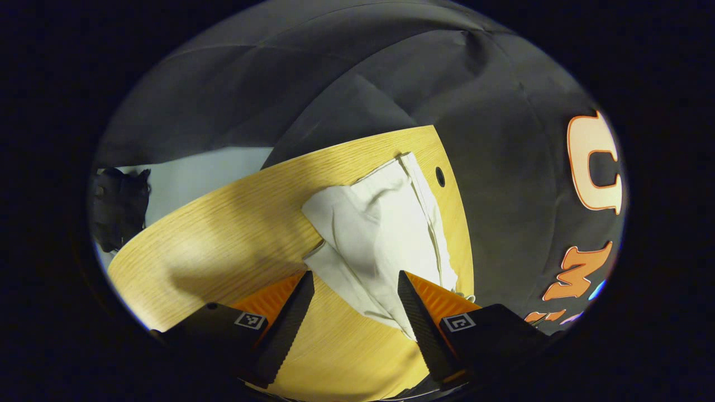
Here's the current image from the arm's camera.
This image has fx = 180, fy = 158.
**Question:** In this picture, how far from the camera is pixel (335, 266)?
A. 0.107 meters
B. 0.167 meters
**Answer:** B. 0.167 meters

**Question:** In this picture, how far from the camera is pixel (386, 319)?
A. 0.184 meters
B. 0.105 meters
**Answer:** A. 0.184 meters

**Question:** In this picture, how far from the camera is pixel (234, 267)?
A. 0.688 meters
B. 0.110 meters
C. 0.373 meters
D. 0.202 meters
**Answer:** B. 0.110 meters

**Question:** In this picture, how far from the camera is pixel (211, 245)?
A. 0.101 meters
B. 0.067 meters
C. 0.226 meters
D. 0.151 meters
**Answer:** A. 0.101 meters

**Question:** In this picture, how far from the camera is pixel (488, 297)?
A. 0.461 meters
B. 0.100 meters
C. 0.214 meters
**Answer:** A. 0.461 meters

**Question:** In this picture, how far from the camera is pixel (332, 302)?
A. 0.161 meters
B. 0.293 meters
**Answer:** A. 0.161 meters

